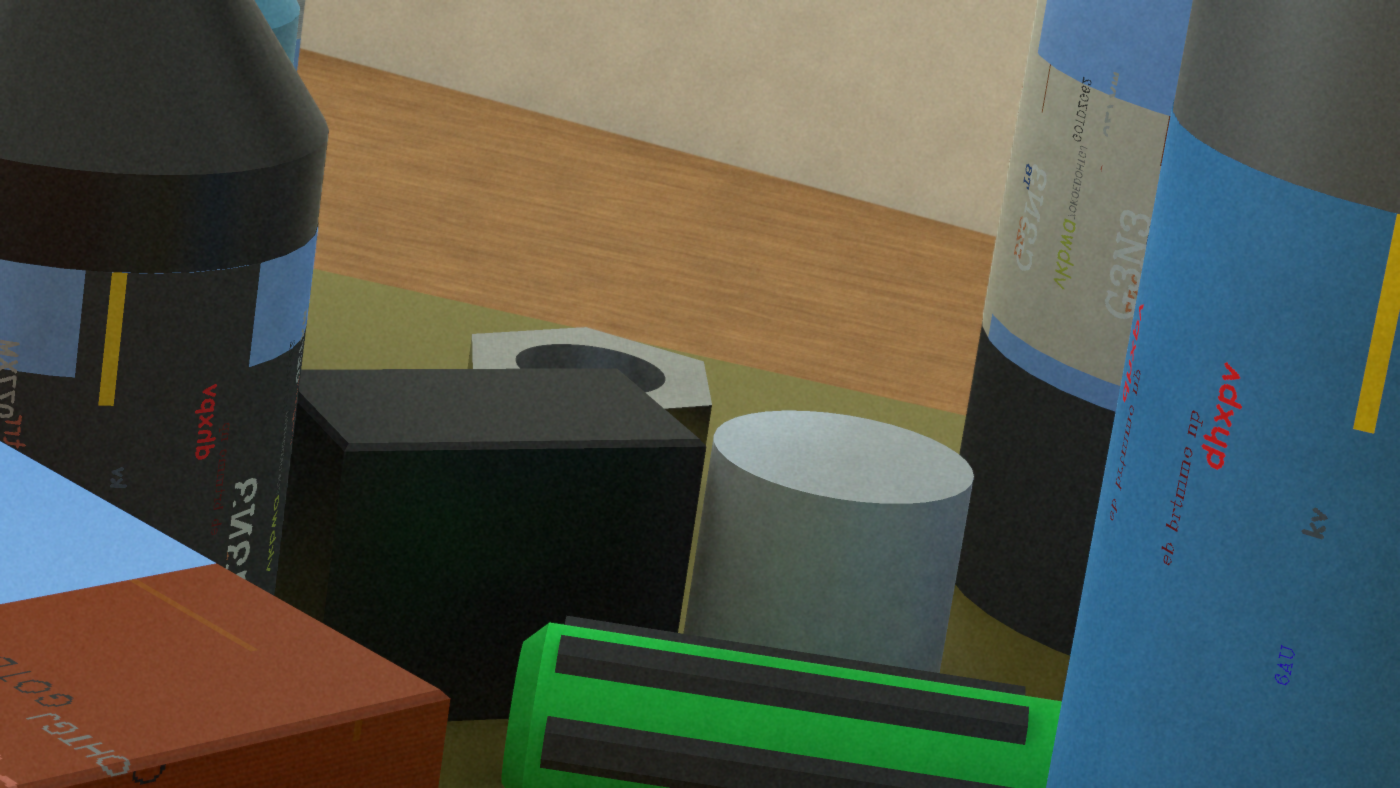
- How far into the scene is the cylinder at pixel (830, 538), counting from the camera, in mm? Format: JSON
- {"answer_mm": 560}
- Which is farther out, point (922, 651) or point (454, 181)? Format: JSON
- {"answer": "point (454, 181)"}
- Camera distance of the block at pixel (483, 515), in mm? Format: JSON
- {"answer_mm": 562}
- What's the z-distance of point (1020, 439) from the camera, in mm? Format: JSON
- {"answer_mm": 633}
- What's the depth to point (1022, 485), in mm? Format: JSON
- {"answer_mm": 634}
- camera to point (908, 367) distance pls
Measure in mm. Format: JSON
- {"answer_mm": 3712}
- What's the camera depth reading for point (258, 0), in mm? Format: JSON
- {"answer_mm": 610}
